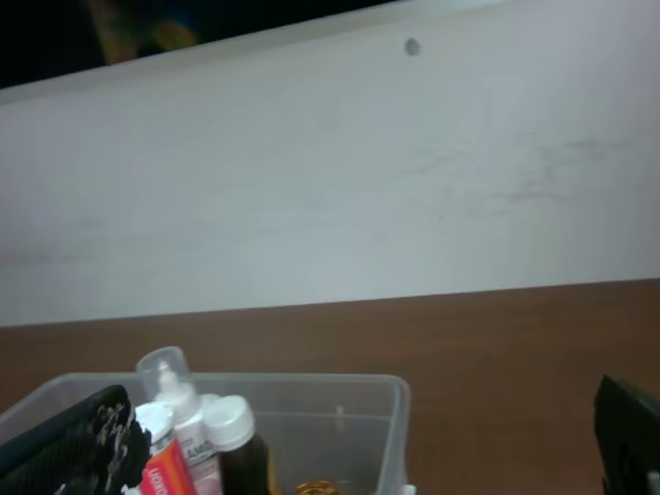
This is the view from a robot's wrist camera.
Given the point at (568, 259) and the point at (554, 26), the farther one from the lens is the point at (568, 259).
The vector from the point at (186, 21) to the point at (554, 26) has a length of 47.0 cm.
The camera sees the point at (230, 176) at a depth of 66.0 cm.
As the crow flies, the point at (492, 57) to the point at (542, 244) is 25.6 cm.
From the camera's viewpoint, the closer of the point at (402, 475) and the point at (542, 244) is the point at (402, 475).
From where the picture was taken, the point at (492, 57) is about 54.4 cm away.
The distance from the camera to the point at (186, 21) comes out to 60.1 cm.
